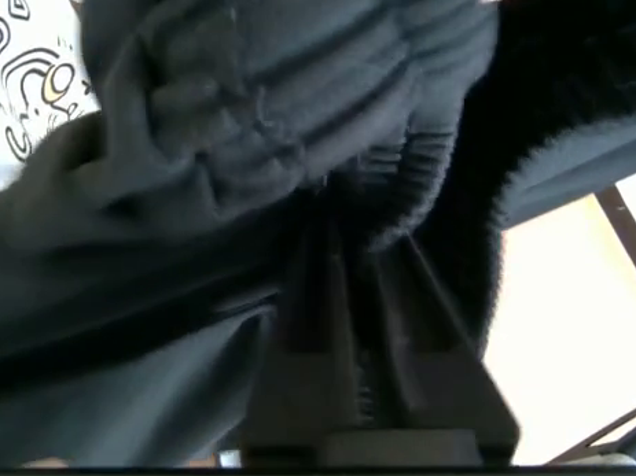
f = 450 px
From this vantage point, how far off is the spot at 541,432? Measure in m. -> 1.279
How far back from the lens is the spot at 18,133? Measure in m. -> 0.391
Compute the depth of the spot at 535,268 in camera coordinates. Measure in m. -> 1.349
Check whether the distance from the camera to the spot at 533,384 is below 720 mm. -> no
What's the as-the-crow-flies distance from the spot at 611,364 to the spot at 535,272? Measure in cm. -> 36.0
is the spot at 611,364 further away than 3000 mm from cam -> no
